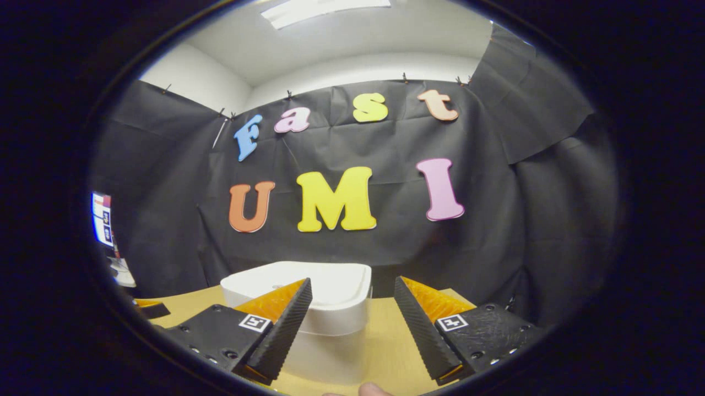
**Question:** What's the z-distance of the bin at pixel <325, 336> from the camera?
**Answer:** 14.1 cm

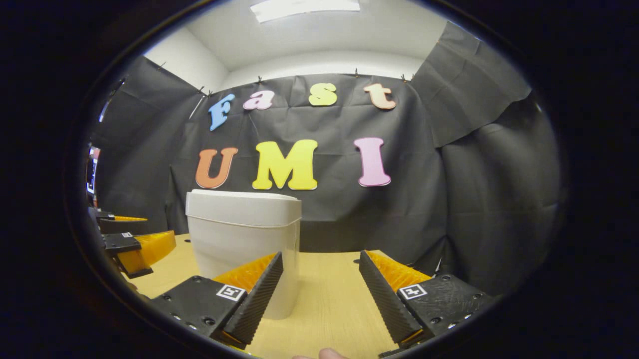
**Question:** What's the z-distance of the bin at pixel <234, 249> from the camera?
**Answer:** 19.3 cm

